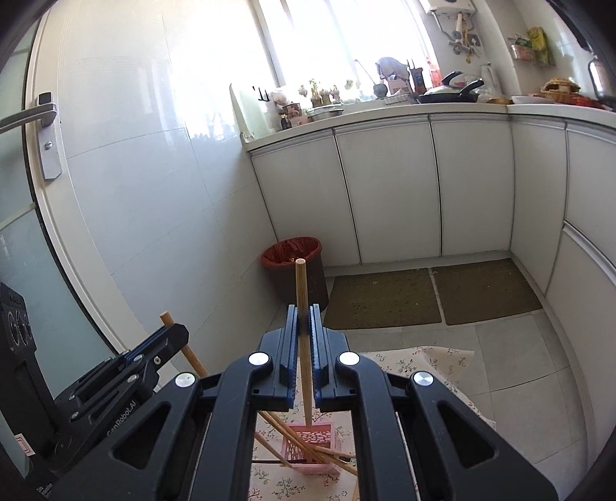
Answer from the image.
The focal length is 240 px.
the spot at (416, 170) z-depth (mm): 846
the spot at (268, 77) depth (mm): 1250
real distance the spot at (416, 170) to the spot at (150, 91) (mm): 1008
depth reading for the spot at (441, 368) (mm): 425
